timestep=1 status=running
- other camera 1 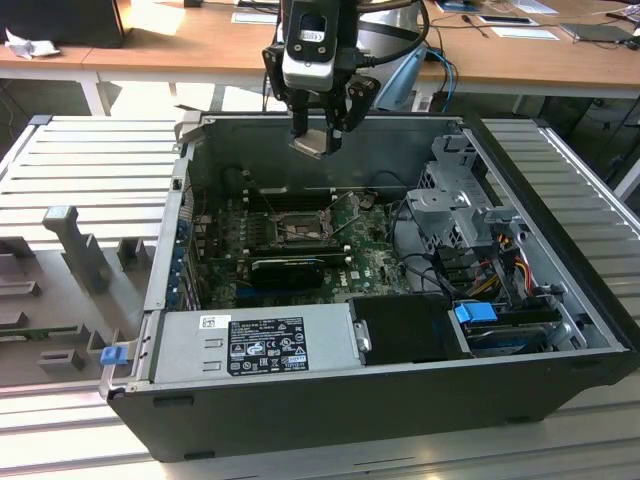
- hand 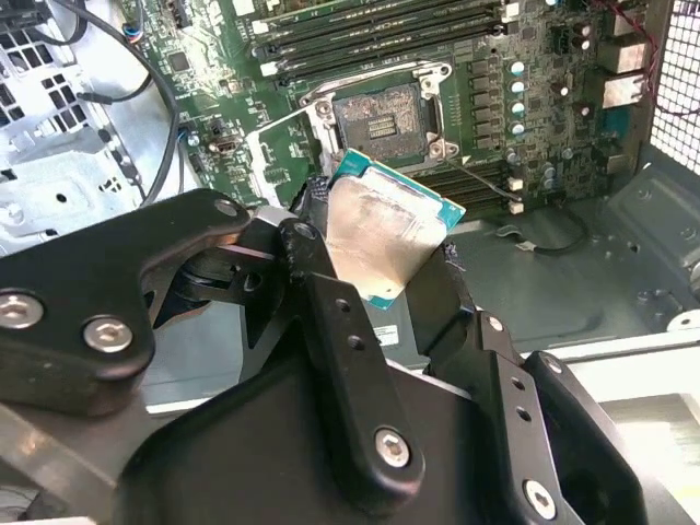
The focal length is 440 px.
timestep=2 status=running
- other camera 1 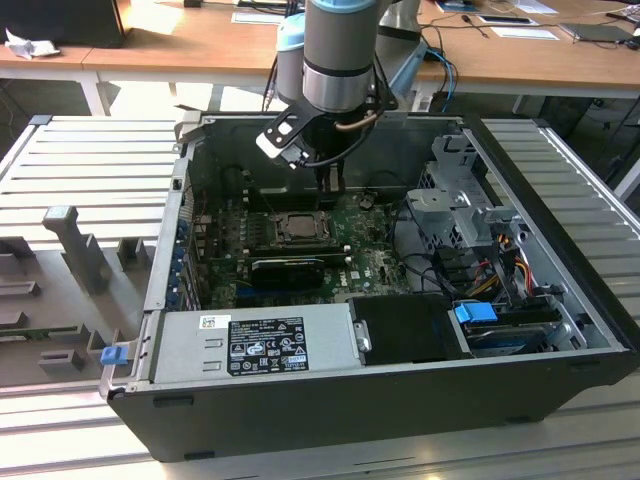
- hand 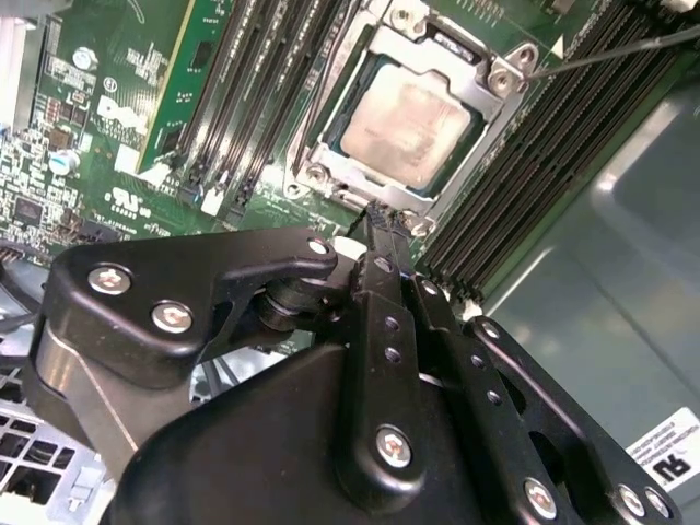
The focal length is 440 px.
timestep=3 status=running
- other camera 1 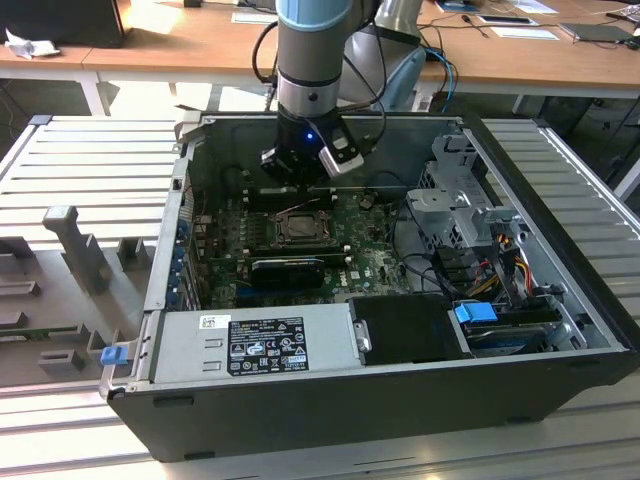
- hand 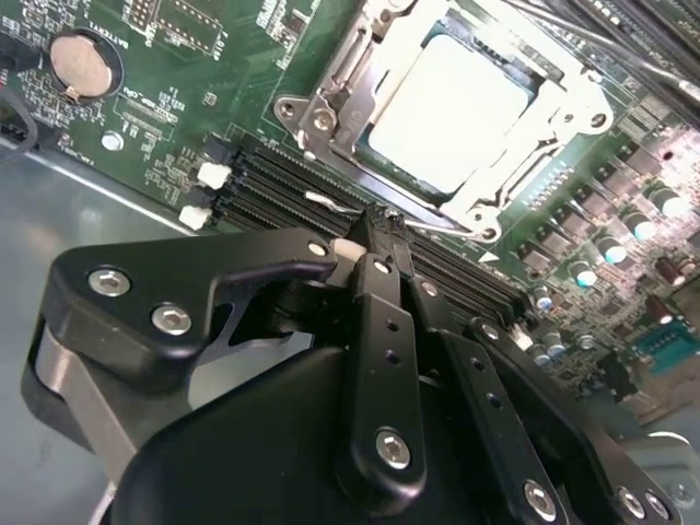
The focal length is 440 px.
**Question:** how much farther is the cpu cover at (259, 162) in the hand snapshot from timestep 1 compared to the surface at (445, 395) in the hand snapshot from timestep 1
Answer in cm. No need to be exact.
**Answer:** ~23 cm

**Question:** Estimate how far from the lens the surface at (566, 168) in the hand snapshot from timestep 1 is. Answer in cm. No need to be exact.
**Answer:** ~32 cm

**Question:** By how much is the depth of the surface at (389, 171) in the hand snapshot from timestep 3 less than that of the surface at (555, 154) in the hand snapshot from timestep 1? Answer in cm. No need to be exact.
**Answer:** 15 cm

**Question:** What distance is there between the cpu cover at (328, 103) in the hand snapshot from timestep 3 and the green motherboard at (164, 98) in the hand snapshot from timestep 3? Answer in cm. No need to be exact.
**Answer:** ~6 cm

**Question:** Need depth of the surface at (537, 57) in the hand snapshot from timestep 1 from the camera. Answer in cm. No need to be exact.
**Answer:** ~28 cm

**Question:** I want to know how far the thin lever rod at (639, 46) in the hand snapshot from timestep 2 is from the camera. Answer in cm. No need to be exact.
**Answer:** ~13 cm

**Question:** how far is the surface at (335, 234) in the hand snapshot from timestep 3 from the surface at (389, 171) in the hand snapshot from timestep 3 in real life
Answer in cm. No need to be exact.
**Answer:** ~4 cm

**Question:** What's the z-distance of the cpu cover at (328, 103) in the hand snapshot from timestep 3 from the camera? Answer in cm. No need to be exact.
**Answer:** ~15 cm

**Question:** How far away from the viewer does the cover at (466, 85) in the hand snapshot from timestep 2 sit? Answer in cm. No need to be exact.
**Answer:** ~17 cm

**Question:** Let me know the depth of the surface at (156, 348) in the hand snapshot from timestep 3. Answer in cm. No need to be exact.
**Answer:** ~6 cm

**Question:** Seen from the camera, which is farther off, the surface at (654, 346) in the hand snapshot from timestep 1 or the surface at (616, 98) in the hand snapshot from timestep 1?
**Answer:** The surface at (616, 98) in the hand snapshot from timestep 1

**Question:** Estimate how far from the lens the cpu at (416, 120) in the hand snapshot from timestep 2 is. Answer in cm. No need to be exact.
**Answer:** ~17 cm

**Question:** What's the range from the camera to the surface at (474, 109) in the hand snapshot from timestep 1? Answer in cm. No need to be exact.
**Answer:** ~29 cm

